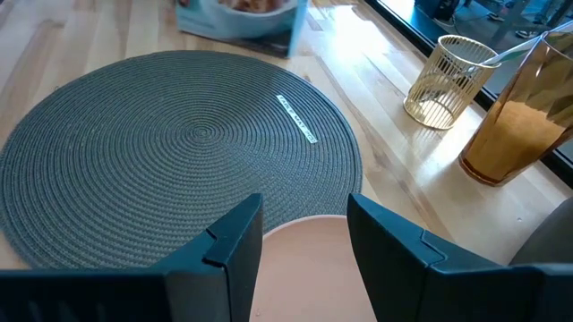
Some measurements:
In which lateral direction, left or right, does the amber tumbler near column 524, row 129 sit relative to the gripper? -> Right
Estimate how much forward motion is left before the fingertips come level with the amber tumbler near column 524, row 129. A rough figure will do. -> Approx. 19 centimeters
